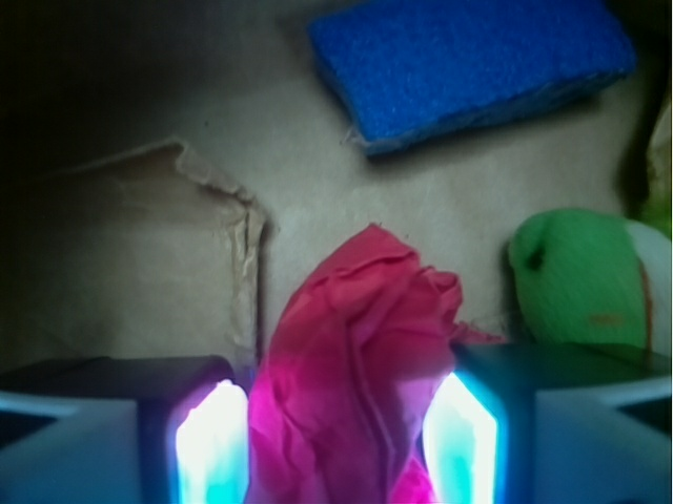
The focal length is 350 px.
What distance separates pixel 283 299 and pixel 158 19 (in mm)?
70

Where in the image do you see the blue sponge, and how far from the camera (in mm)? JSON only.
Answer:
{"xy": [473, 62], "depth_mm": 67}

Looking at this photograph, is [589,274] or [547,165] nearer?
[589,274]

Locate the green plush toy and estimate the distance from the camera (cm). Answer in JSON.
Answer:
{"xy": [579, 278], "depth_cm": 6.5}

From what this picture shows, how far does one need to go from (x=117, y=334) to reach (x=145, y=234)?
0.96 inches

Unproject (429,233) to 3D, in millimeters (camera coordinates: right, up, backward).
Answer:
(27, 6, -86)

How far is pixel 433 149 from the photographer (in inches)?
3.44

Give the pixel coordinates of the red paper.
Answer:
[358, 356]

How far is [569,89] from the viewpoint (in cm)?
7.6

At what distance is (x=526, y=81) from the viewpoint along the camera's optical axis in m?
0.067

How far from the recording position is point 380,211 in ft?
0.282

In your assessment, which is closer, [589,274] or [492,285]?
[589,274]

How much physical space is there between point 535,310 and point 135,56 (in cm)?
10.6

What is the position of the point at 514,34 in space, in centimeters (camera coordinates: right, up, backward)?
(4.1, 4.7, -6.8)

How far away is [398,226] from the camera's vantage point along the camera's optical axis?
8.6cm

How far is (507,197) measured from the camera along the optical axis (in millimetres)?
87

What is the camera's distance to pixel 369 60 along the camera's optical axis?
0.068m

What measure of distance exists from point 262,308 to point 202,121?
49mm

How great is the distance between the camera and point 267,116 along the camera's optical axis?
0.282 ft

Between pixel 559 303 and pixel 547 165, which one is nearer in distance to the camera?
pixel 559 303
